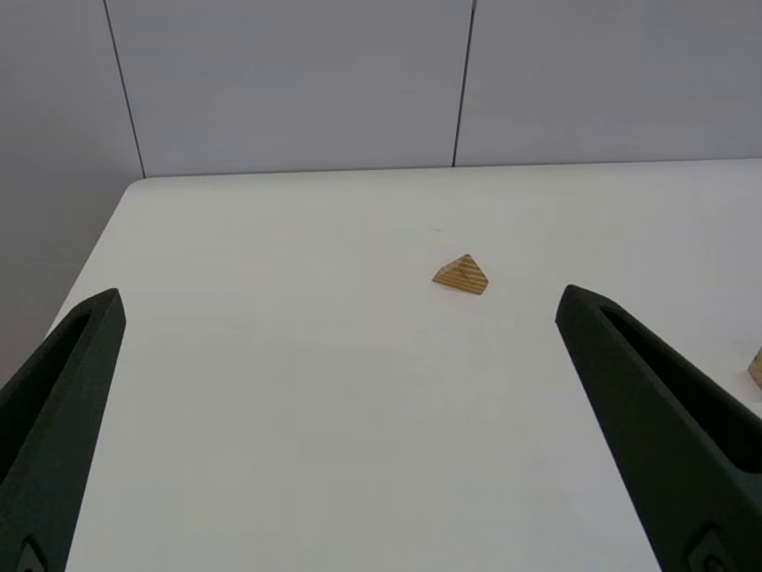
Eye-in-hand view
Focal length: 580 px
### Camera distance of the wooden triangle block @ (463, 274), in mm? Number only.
545

